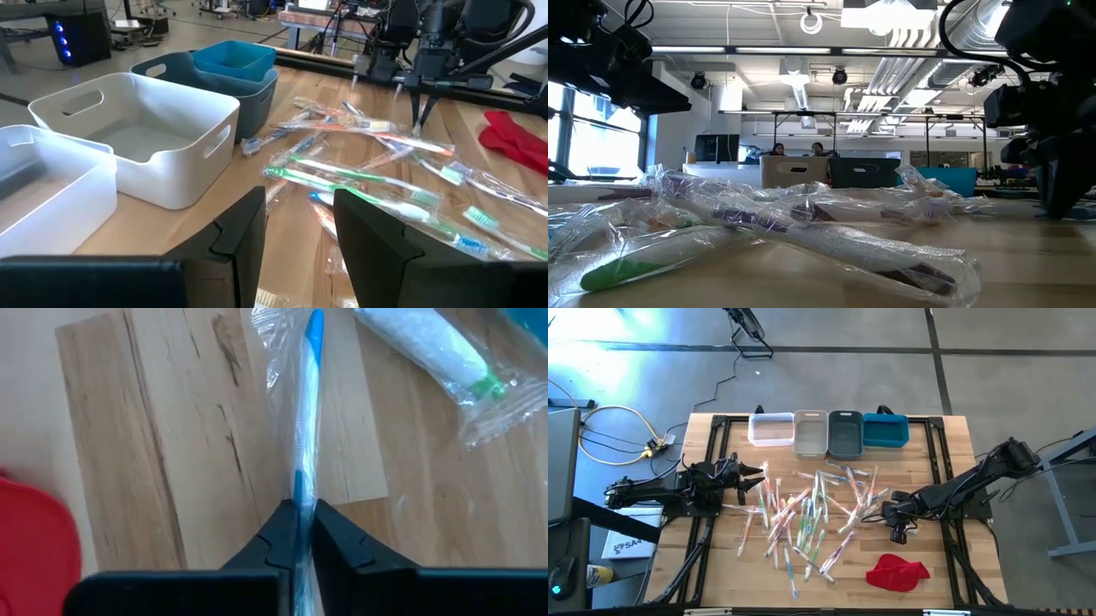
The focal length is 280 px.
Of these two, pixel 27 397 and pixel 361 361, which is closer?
pixel 361 361

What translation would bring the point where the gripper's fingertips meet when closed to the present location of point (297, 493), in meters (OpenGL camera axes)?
(-0.004, 0.007, 0.011)

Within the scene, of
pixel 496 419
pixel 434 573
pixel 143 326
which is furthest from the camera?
pixel 143 326

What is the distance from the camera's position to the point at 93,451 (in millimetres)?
122

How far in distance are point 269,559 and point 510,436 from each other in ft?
0.301

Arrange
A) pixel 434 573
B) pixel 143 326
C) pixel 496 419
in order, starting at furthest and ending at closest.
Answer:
pixel 143 326 > pixel 496 419 > pixel 434 573

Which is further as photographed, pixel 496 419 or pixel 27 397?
pixel 27 397

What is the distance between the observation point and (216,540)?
0.372 feet

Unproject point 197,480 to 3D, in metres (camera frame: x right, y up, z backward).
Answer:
(-0.034, -0.007, -0.114)

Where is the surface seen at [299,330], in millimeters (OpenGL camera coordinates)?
(7, 50, -105)

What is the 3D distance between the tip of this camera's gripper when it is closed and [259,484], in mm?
21

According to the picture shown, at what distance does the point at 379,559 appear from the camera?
61mm

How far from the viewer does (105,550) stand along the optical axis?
122 mm

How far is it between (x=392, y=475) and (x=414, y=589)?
0.226 feet

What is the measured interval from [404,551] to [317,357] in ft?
0.258

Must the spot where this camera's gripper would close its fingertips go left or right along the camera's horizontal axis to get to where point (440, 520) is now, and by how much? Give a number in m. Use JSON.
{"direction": "right", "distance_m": 0.047}

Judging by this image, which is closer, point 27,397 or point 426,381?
point 426,381

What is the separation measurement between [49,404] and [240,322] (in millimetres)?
95

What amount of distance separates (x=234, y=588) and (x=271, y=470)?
0.249 feet

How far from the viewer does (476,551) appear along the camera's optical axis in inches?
3.82

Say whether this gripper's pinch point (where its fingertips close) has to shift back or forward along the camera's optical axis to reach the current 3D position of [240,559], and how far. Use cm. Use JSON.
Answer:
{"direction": "back", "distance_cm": 4.7}

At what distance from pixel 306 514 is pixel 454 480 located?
5.4cm

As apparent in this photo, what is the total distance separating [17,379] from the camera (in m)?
0.128

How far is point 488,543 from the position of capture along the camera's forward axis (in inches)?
3.79

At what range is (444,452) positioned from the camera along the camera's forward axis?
9.7 cm

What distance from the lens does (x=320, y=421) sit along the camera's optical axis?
4.13 inches

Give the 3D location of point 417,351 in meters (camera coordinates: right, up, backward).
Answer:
(0.047, 0.037, -0.093)
